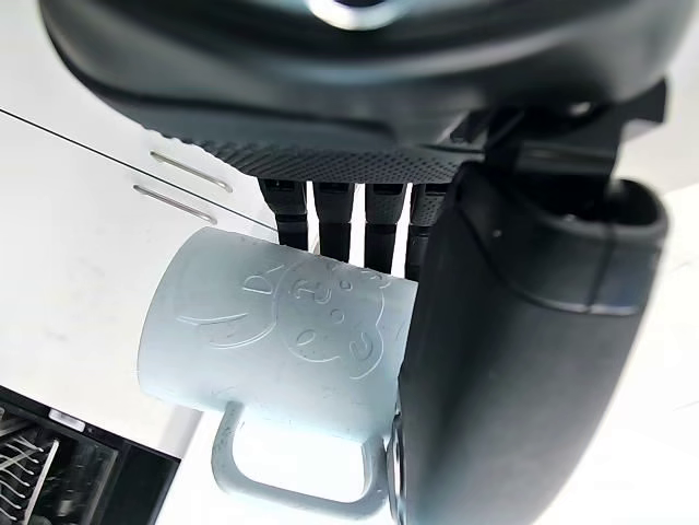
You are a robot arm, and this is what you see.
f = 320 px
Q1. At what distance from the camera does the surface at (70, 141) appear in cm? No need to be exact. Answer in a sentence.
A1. The surface at (70, 141) appears at a camera distance of 56 cm.

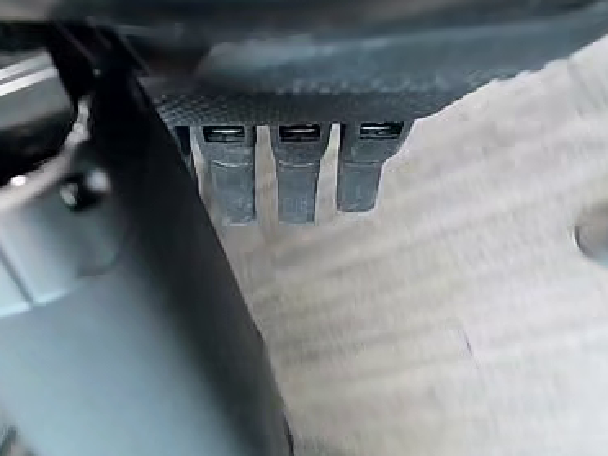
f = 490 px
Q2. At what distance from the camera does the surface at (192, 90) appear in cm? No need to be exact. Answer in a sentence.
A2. The surface at (192, 90) appears at a camera distance of 8 cm.

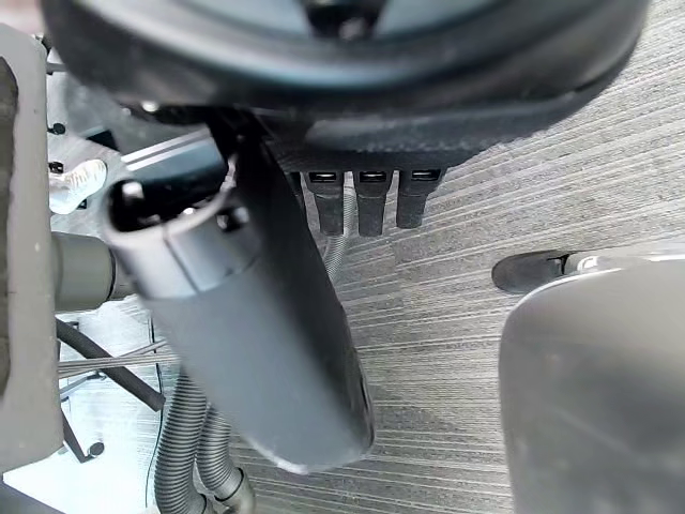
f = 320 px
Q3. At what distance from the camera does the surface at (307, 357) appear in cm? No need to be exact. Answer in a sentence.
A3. The surface at (307, 357) appears at a camera distance of 7 cm.

